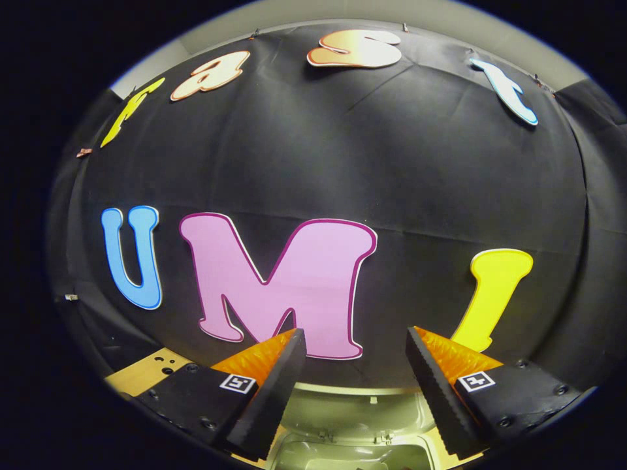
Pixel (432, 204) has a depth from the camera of 270 mm.
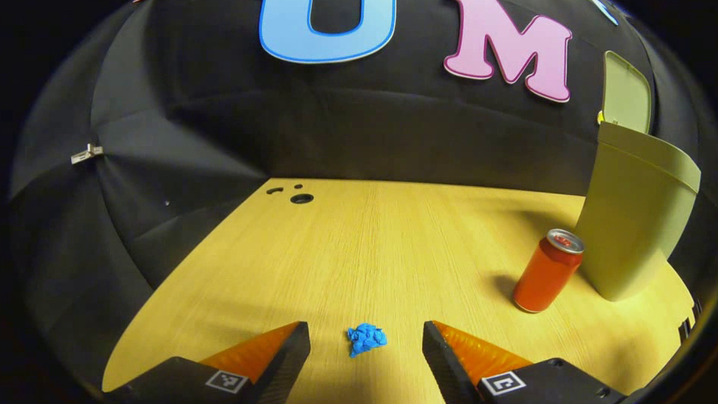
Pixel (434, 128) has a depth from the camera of 517 mm.
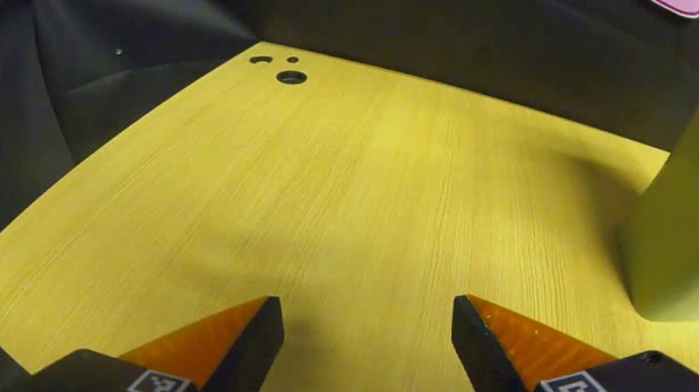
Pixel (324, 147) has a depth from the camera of 472 mm.
